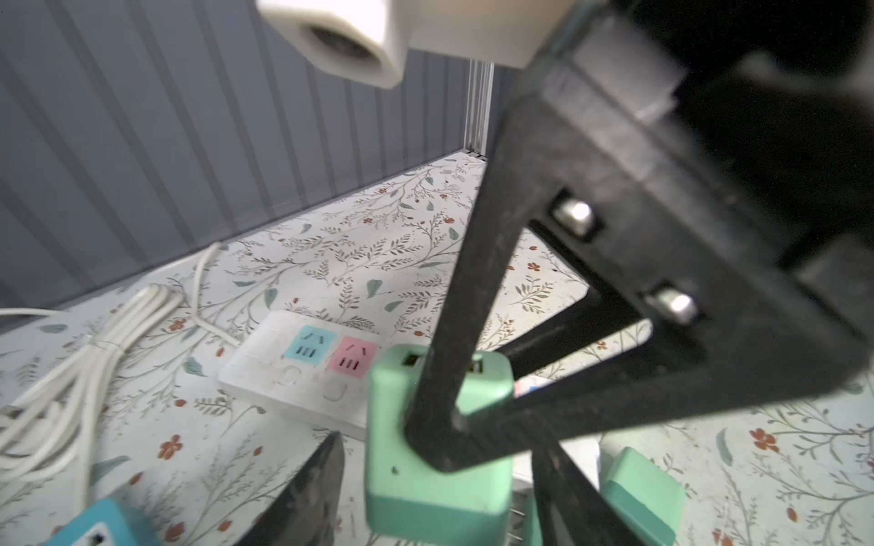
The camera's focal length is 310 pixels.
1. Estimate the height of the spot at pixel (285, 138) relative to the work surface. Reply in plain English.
The spot at pixel (285, 138) is 94 millimetres above the work surface.
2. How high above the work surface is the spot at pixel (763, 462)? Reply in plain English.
The spot at pixel (763, 462) is 0 millimetres above the work surface.
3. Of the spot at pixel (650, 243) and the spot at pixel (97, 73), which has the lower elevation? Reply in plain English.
The one that's lower is the spot at pixel (97, 73).
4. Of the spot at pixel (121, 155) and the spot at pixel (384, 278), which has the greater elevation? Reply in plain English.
The one that's higher is the spot at pixel (121, 155).
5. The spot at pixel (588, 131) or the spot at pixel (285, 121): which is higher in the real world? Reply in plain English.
The one that's higher is the spot at pixel (588, 131).
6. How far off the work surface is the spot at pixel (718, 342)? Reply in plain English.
Measured up from the work surface, the spot at pixel (718, 342) is at 219 millimetres.
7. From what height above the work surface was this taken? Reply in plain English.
The camera is 258 millimetres above the work surface.
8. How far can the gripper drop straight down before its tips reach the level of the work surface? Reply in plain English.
The fingertips are 157 millimetres off the work surface.
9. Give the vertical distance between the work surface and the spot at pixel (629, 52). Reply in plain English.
Relative to the work surface, the height of the spot at pixel (629, 52) is 252 millimetres.
